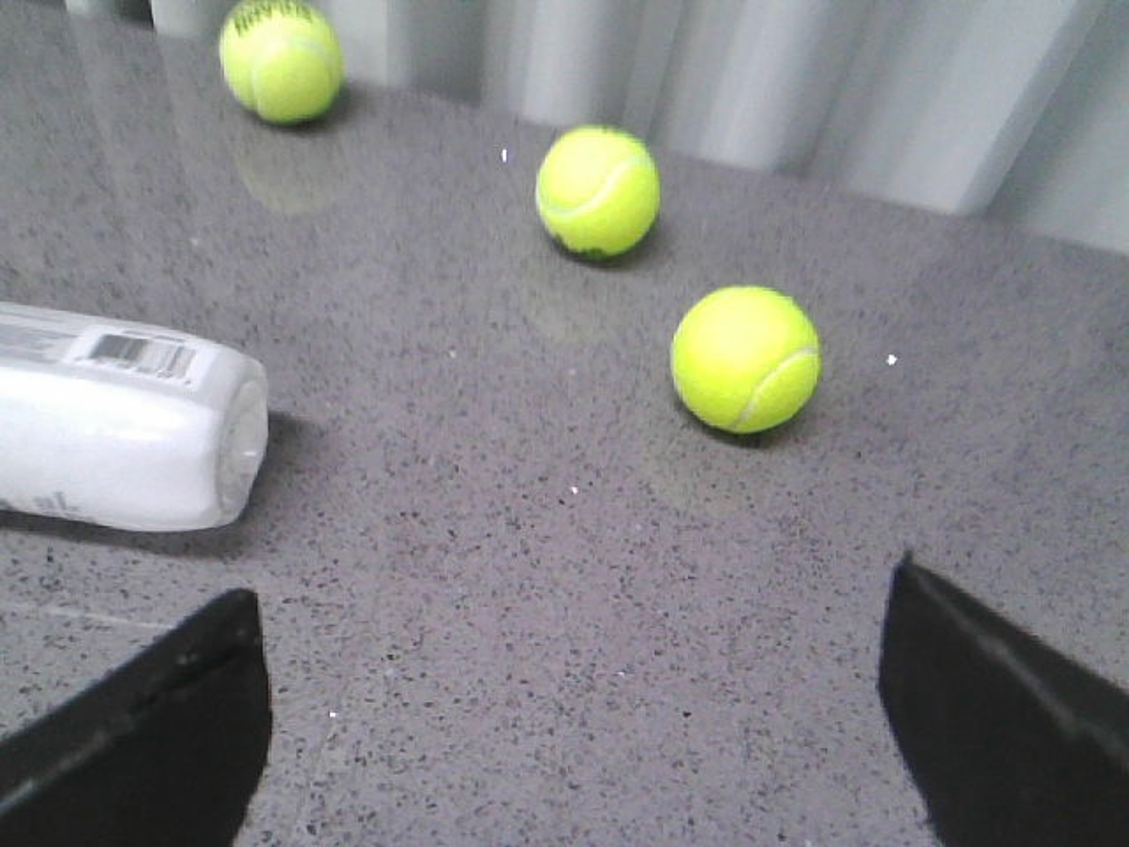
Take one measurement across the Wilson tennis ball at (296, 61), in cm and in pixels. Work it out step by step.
Physical size ≈ 6.8 cm
Edges: (221, 61), (343, 61)
Size in the image = 343 - 221 = 122 px
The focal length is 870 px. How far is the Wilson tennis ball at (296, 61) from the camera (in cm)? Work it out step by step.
Depth = focal length · physical size / size in the image = 870 · 6.8 / 122 = 48.5 cm
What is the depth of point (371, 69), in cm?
58.4
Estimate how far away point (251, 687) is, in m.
0.091
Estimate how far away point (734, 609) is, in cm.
34.5
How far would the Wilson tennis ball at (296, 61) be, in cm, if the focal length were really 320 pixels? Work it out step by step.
Depth = focal length · physical size / size in the image = 320 · 6.8 / 122 = 17.8 cm
